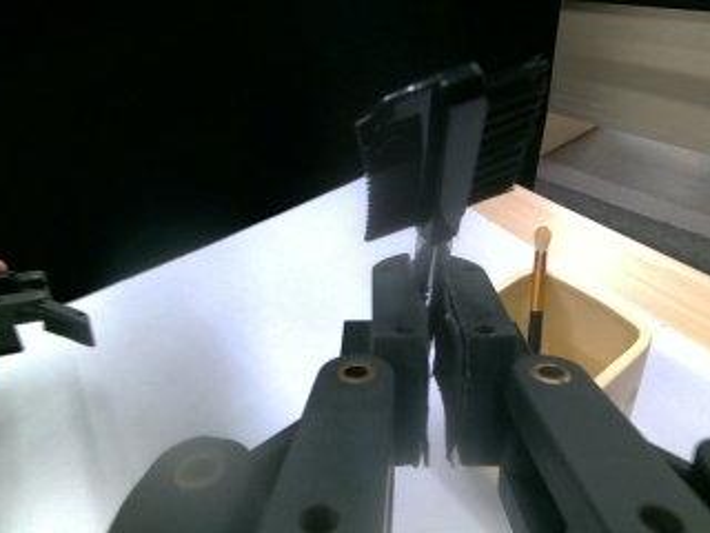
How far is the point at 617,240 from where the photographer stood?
0.48m

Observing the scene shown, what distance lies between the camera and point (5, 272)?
0.34 m

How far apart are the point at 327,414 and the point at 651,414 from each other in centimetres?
32.9

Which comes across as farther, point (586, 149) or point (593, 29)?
point (586, 149)

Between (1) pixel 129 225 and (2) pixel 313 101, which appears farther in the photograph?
(2) pixel 313 101

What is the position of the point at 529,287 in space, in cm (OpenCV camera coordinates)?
(10.4, 1.3, 28.1)

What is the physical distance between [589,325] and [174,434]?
0.31 metres

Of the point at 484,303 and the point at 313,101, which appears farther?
the point at 313,101

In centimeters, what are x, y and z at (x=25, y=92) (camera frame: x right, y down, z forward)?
(-43.0, -22.8, 64.9)

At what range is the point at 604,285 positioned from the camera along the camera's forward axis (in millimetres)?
434

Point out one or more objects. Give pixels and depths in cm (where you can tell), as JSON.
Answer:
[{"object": "black comb", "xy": [451, 143]}, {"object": "wooden-handled brush", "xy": [540, 287], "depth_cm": 27.1}]

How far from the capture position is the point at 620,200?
1.55 metres

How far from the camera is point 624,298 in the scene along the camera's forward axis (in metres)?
0.42

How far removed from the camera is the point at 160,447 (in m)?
0.37

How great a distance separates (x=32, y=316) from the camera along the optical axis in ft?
1.08

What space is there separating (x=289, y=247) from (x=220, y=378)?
18.0 cm

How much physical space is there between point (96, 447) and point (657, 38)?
1506 mm

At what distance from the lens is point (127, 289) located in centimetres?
53.5
